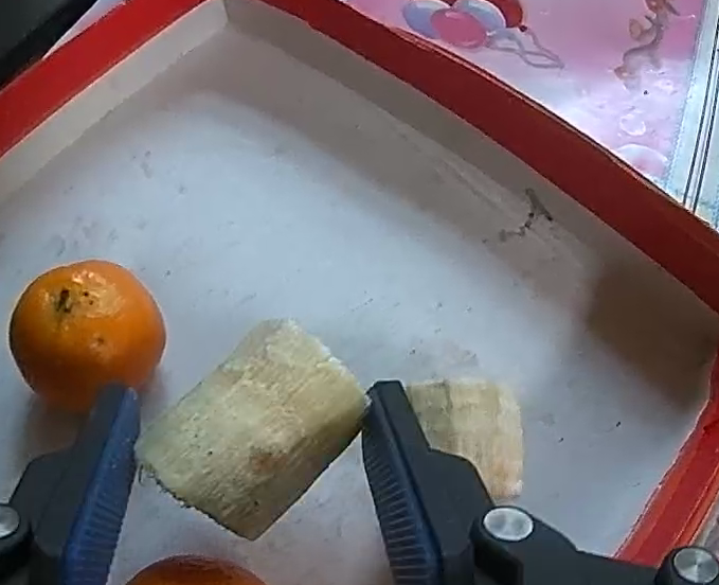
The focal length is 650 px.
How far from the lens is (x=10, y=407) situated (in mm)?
148

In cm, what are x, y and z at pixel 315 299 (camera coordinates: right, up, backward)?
(-1.1, -0.2, -16.4)

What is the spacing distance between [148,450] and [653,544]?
0.099m

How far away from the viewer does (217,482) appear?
101 mm

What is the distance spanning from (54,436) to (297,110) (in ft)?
0.388

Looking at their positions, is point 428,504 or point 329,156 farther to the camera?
point 329,156

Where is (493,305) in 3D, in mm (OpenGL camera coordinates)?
(34, -4, -163)

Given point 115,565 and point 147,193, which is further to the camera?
point 147,193

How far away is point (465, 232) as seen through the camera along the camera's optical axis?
173mm

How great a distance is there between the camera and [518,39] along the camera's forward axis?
0.216 metres

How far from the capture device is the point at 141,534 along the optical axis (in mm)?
135

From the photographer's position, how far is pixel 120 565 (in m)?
0.131

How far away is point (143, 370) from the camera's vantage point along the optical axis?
5.47 inches

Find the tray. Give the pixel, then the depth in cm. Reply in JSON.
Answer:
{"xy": [396, 140], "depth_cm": 18.8}

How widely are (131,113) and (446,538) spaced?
168 millimetres

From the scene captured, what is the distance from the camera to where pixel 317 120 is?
19.2 cm

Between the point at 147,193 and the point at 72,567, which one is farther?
the point at 147,193

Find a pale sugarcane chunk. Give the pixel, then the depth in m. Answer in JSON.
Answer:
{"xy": [255, 441], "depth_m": 0.104}

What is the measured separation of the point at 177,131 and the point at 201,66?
0.098ft
